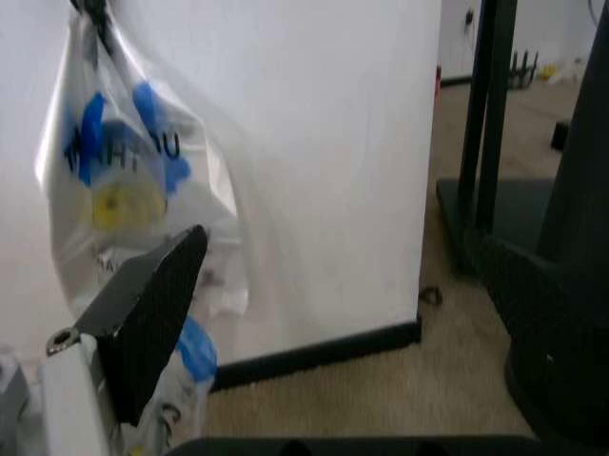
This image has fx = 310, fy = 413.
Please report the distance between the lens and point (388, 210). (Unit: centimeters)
Somewhere near 58.7 cm.
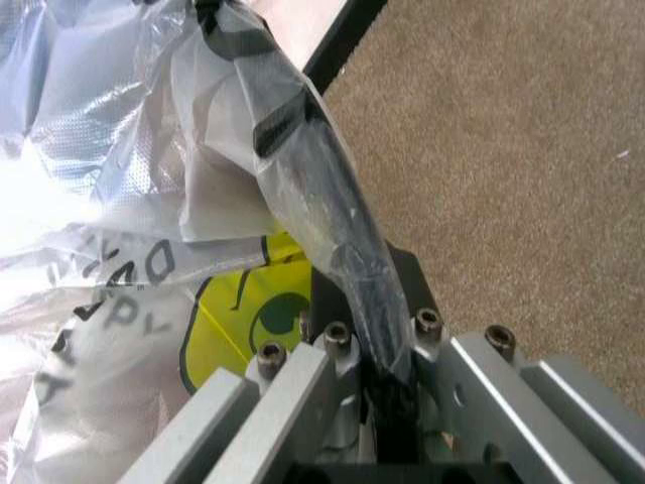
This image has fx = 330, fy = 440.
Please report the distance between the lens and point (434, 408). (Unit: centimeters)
Somewhere near 9.2 cm.
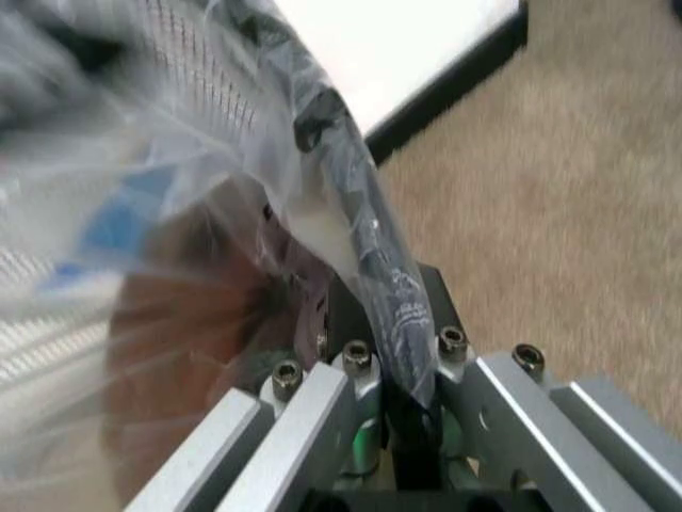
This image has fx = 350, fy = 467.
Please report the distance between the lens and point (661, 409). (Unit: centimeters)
Somewhere near 28.3 cm.
